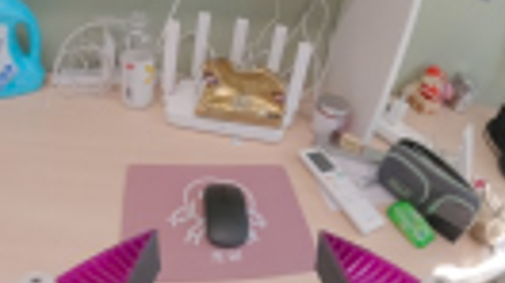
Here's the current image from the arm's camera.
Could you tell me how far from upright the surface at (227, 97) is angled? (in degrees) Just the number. 42
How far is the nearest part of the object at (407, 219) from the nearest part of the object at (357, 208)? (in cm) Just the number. 3
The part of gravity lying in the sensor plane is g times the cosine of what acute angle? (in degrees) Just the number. 37
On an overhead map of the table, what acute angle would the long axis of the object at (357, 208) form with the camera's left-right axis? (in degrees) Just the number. 63
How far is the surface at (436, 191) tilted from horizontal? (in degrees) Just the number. 80
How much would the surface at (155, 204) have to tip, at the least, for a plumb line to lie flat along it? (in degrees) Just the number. 88
